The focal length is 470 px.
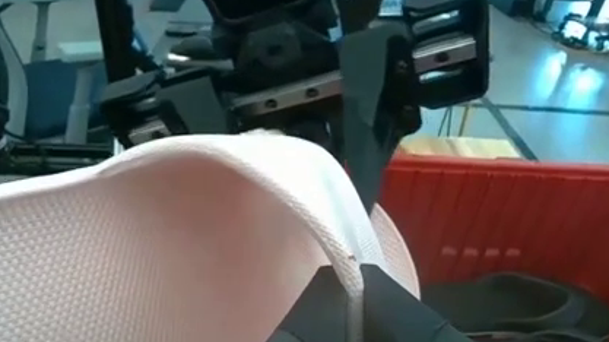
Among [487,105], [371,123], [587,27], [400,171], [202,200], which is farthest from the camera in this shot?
[587,27]

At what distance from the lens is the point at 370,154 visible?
0.604ft

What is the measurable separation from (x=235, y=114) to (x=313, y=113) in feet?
0.123

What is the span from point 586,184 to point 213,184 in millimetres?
597

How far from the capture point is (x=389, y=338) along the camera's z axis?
0.234 ft

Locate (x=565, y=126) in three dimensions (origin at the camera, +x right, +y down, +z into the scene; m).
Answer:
(1.718, -0.291, 3.111)

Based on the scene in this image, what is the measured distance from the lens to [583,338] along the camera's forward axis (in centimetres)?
54.8

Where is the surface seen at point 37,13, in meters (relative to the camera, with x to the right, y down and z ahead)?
(-1.011, -0.593, 1.821)

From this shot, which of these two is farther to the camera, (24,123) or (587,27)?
(587,27)

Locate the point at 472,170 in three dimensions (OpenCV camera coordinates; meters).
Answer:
(0.207, 0.000, 0.584)

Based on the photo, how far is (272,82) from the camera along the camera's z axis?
22.9 centimetres

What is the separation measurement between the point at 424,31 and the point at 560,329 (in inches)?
20.44

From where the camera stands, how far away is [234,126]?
8.93 inches

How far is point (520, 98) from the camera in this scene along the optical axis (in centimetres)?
341.4

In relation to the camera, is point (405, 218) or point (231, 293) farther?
point (405, 218)

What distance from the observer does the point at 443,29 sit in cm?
21.3

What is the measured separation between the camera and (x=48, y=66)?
1.585m

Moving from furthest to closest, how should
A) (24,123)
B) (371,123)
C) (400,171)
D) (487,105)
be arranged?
(487,105)
(24,123)
(400,171)
(371,123)

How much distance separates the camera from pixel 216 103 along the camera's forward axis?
0.216m

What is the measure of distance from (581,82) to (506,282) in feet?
12.300

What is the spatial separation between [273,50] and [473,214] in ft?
1.541

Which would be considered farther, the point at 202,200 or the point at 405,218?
the point at 405,218

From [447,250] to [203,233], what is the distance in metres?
0.548
